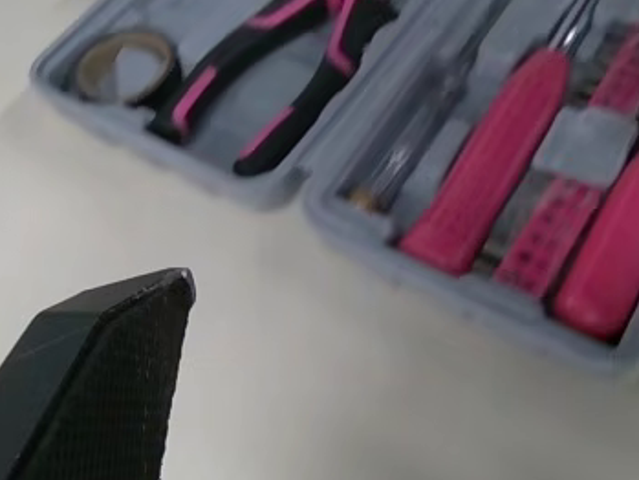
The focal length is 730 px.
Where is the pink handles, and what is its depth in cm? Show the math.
Location: (498, 167)
Opposite edges: (468, 142), (520, 176)
Size in the image = sqrt((520 - 468)^2 + (176 - 142)^2) = 62 px
Real size: about 2.1 cm
Distance from the camera = focal length * real size / size in the image = 730 * 2.1 / 62 = 24.7 cm
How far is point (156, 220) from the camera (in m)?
0.260
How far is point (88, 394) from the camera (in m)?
0.067
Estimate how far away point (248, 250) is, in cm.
25.1
